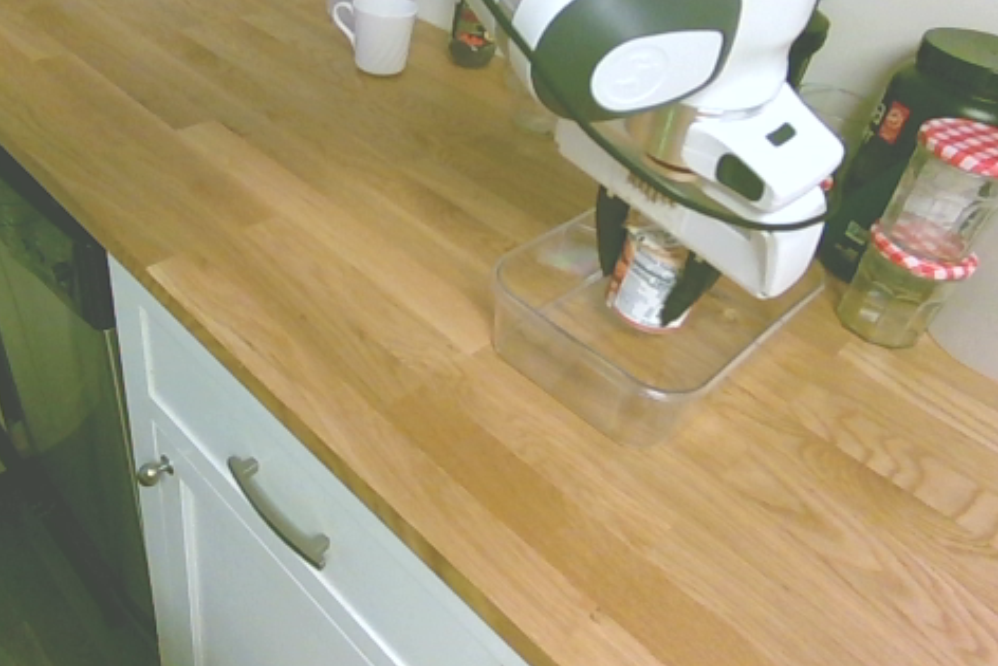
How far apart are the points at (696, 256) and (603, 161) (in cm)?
9.3
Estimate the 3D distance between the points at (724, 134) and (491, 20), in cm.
15.0
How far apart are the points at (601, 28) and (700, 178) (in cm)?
17.6
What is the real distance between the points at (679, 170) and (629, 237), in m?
0.133
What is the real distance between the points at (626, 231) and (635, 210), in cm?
2.1
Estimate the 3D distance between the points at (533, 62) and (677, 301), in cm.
27.5
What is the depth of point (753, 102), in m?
0.466
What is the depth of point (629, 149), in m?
0.570
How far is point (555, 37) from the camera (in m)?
0.399
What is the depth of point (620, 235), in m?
0.638
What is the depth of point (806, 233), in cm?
49.1
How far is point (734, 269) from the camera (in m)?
0.537
